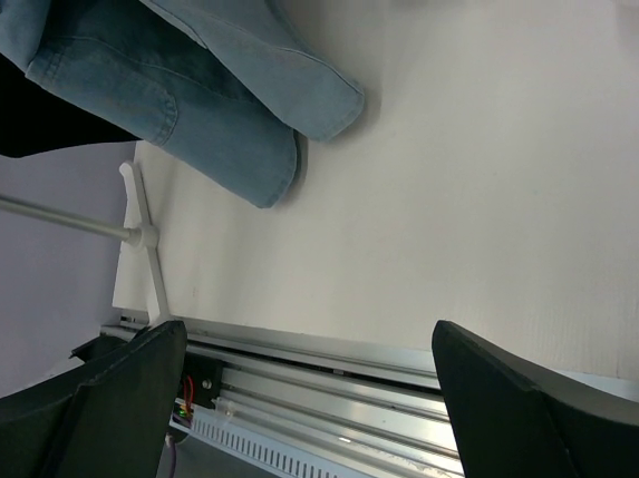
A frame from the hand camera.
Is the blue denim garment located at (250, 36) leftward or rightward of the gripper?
left

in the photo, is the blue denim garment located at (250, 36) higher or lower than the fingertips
higher

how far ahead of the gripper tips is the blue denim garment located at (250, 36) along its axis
0.315 m

